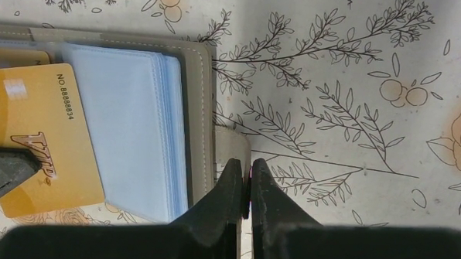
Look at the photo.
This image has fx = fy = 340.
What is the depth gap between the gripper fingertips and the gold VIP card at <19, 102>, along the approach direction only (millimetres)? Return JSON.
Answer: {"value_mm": 34}
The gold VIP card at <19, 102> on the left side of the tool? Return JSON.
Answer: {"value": true}
